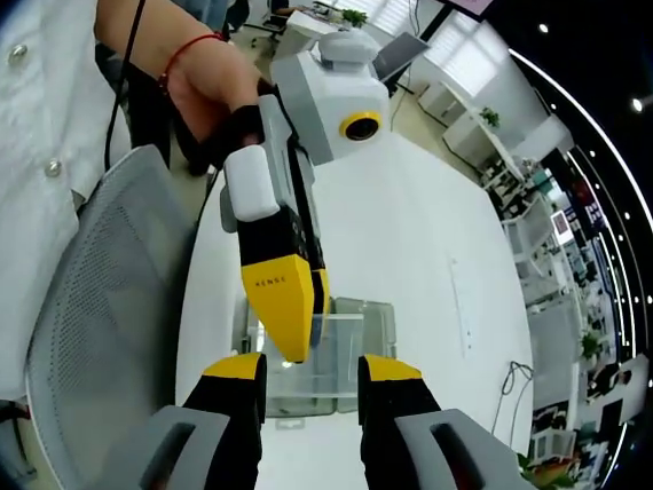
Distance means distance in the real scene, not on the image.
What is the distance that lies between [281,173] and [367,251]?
0.354 meters

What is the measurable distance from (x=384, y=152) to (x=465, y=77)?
499.2cm

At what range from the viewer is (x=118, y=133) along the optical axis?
6.01 inches

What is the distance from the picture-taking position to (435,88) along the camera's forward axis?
344.8cm

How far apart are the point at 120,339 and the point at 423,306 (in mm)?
500

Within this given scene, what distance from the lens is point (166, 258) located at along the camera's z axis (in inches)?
10.60

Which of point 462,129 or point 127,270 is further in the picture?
point 462,129

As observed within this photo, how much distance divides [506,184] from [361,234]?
13.143 ft

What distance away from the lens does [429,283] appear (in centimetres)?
49.3

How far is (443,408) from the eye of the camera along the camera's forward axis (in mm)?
366

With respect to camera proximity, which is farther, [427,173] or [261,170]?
[427,173]

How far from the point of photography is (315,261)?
7.07 inches

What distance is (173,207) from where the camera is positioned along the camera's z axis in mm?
261

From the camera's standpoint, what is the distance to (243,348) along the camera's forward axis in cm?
24.6

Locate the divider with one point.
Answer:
(352, 339)

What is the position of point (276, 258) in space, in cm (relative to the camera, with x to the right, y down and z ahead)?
(-2.2, 0.6, 10.7)

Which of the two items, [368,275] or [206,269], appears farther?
[368,275]

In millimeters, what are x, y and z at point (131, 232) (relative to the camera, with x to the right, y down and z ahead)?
(-206, -14, 197)
